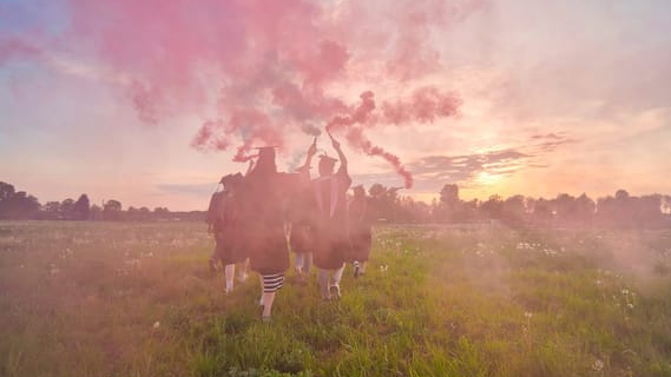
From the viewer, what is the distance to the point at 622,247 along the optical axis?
19.4 meters

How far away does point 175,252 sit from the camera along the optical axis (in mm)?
15529

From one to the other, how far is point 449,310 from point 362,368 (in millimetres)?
3305

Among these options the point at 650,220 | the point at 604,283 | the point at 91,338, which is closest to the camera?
the point at 91,338

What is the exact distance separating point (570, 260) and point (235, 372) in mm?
13918

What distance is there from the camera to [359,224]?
1024 cm

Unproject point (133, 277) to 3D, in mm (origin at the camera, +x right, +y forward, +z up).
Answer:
(-6068, 9785, -2686)

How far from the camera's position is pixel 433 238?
78.0ft

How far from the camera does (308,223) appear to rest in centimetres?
794

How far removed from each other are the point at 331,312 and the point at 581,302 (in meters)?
5.66

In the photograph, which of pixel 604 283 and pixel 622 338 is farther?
pixel 604 283

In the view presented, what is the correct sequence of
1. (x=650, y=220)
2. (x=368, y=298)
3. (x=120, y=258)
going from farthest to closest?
(x=650, y=220), (x=120, y=258), (x=368, y=298)

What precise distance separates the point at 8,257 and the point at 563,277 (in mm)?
19682

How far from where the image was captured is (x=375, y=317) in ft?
21.3

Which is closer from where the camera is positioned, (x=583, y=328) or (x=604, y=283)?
(x=583, y=328)

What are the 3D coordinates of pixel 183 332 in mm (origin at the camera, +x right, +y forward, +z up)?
(-2711, 5831, -2575)

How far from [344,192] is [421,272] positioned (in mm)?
4509

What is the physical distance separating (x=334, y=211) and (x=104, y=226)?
1914 inches

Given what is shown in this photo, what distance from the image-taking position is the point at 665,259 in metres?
14.6

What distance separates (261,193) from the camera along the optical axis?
679 centimetres

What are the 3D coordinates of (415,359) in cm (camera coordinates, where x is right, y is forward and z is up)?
(107, 446, -230)

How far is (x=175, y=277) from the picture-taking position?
9.91 m

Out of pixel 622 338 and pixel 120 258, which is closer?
pixel 622 338
